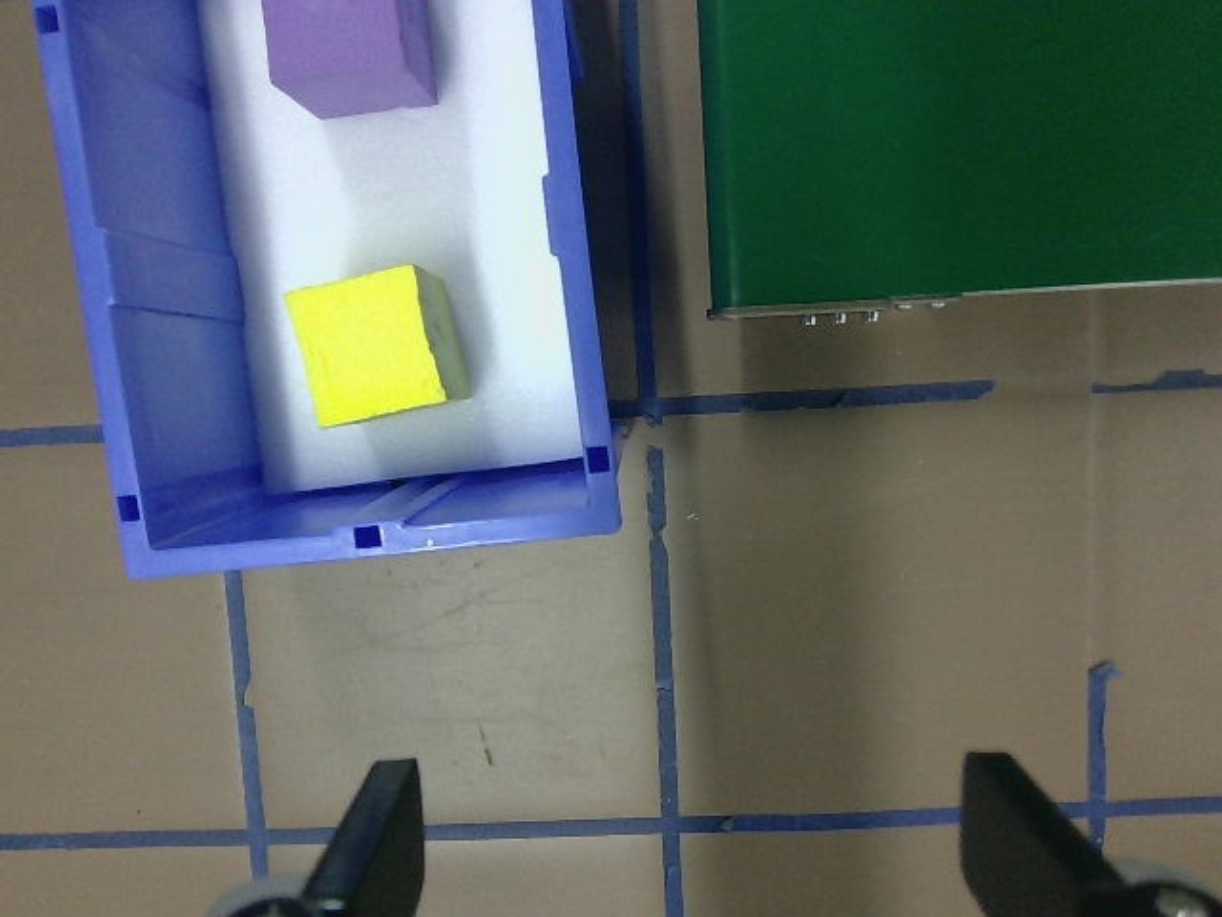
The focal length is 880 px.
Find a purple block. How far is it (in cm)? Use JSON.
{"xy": [340, 56], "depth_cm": 37.8}
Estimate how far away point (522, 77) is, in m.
0.425
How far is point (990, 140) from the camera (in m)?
0.393
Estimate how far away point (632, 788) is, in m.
0.503
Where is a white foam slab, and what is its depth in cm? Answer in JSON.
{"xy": [434, 190], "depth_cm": 43.3}
